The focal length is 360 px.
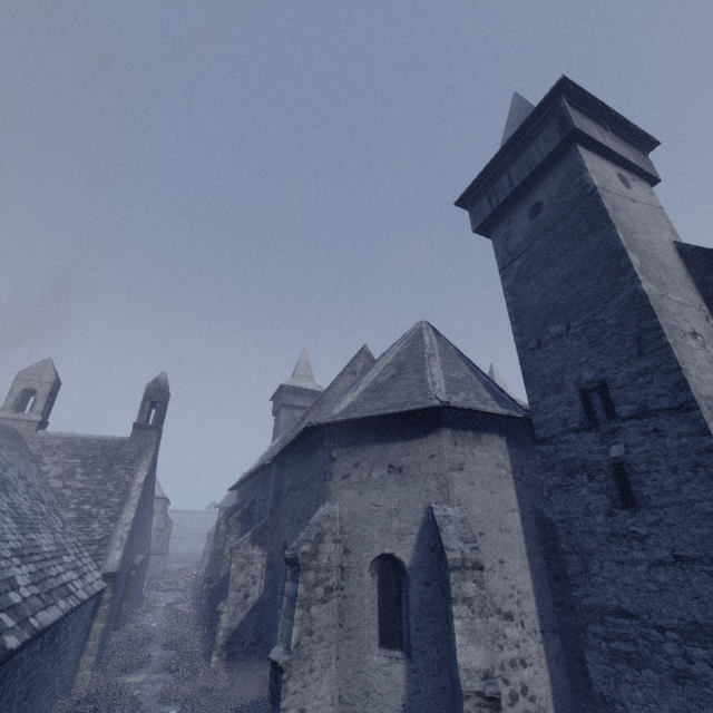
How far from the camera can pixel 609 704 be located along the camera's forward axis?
21.3 feet

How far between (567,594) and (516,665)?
1897 mm

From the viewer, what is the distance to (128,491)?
16.2 metres

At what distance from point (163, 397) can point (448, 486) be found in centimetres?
1824

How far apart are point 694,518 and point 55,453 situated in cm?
2315

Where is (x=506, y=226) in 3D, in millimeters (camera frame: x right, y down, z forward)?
(4745, -4110, 11289)

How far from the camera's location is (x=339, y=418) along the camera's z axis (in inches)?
382

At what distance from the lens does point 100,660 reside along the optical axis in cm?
1283

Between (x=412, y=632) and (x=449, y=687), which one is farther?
(x=412, y=632)

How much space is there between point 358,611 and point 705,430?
7.68 metres

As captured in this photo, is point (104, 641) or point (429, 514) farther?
point (104, 641)

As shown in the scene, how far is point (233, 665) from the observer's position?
12.0 metres

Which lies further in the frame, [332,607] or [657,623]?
[332,607]

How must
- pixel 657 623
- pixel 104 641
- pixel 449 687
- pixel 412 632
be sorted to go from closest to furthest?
1. pixel 657 623
2. pixel 449 687
3. pixel 412 632
4. pixel 104 641

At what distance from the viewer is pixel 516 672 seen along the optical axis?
282 inches

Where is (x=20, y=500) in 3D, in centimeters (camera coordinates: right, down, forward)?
(-1017, 437, 1080)

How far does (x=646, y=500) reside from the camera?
257 inches

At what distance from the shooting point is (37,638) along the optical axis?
6.62 metres

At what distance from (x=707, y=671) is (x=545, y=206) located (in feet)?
33.0

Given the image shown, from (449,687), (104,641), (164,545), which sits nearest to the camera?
(449,687)

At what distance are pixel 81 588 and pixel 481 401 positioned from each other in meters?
12.3

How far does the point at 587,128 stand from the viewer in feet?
31.1

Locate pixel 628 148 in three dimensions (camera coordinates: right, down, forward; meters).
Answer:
(7.96, -6.07, 10.41)
